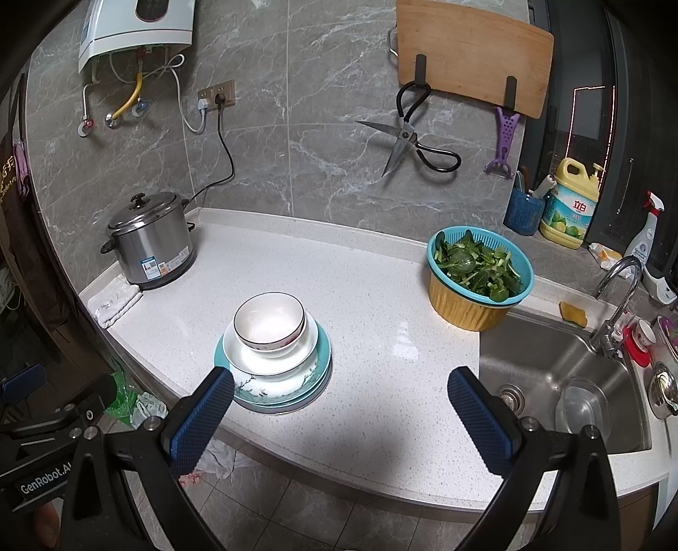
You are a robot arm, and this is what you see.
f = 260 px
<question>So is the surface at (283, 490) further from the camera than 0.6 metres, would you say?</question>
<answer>yes</answer>
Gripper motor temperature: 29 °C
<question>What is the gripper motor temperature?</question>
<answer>The gripper motor temperature is 29 °C.</answer>
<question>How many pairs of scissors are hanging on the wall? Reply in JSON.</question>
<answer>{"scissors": 1}</answer>
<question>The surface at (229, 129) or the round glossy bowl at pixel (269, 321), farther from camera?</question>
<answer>surface at (229, 129)</answer>
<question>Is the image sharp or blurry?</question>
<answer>Mostly sharp, with wide-angle distortion</answer>
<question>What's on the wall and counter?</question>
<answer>Cutting board, scissors, purple peeler, cooker, stacked dishes, basket of greens, sink</answer>
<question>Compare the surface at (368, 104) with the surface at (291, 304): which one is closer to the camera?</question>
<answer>surface at (291, 304)</answer>
